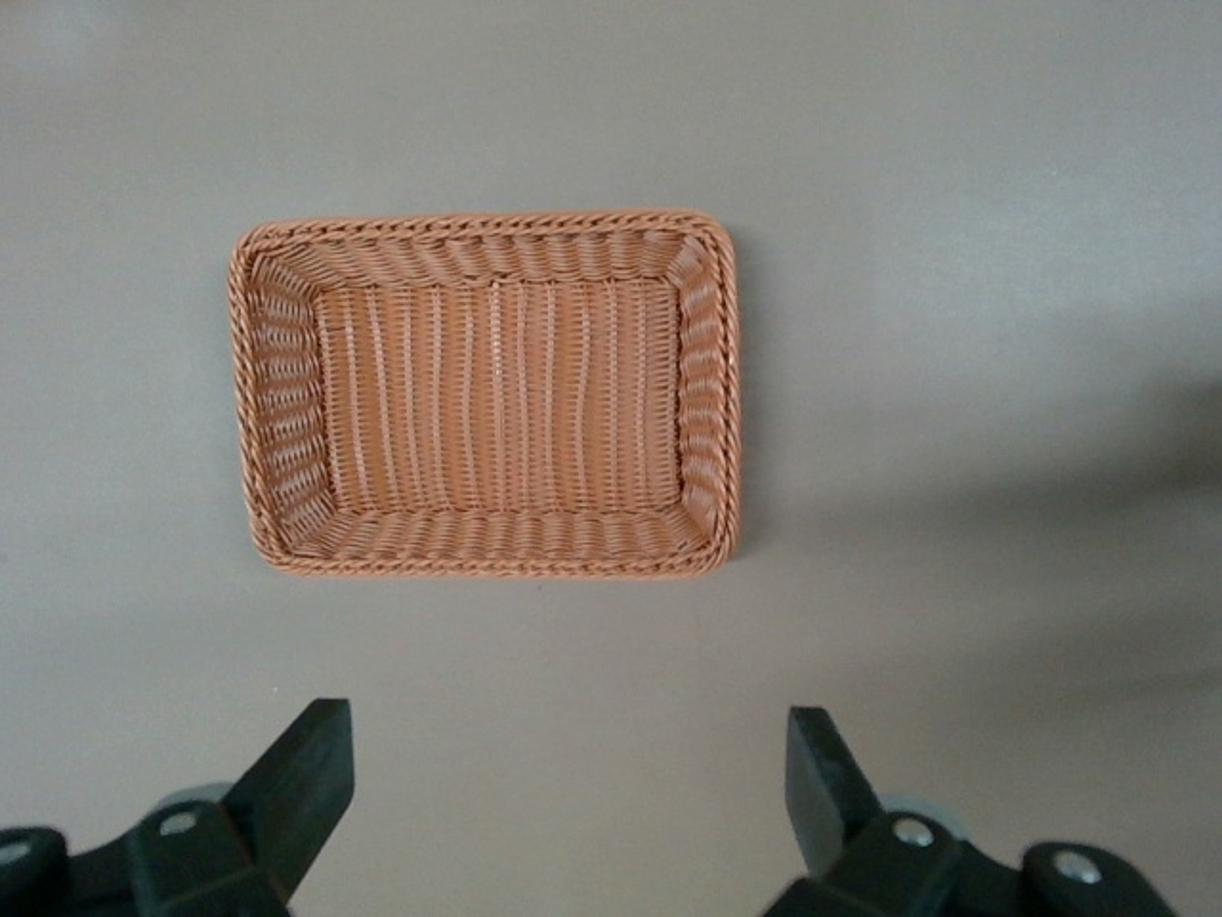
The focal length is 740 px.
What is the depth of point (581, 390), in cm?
55.3
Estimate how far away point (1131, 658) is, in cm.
55.4
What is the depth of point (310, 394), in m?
0.56
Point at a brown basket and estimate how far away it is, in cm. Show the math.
Location: (485, 396)
Edge pixels: (240, 404), (738, 391)
Size in the image = sqrt((738 - 240)^2 + (404 - 391)^2) = 498 px
Actual size ≈ 34.3 cm
Depth = focal length * actual size / size in the image = 740 * 34.3 / 498 = 51.0 cm
